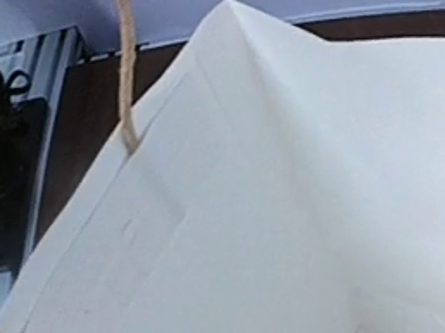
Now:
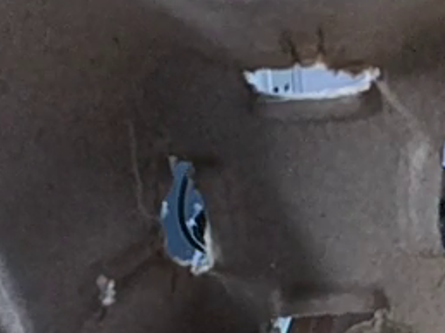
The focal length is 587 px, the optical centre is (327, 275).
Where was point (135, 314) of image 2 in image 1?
out of view
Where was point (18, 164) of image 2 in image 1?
out of view
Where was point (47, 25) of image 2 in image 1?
out of view
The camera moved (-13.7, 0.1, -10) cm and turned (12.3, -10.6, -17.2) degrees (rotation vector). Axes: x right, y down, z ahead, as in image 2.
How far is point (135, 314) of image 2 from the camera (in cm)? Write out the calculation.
In image 1: out of view, so can't triangulate
Depth ~ 9.0 cm
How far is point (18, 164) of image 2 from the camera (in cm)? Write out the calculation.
In image 1: out of view, so can't triangulate
Depth ~ 6.6 cm
